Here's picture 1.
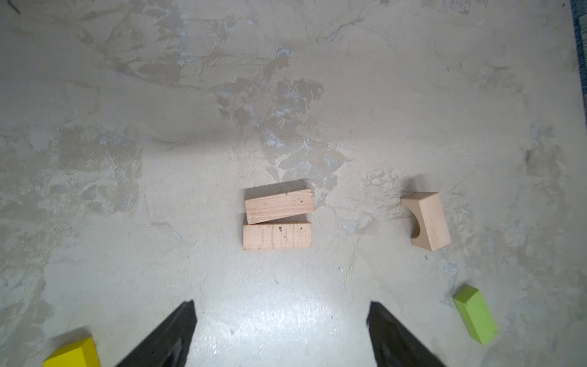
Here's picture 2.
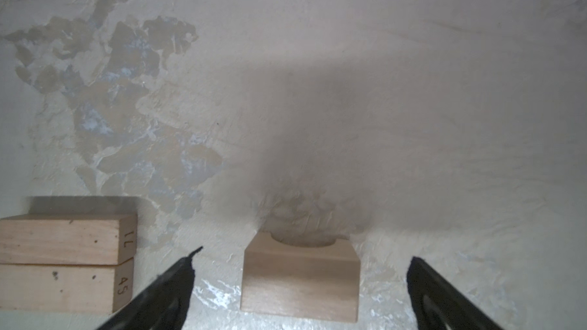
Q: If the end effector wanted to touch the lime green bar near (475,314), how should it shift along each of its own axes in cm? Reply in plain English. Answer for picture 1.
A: That's 25.2 cm right, 17.9 cm down and 9.9 cm forward.
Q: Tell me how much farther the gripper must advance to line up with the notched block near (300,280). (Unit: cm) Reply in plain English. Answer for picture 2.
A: Estimated 1.2 cm.
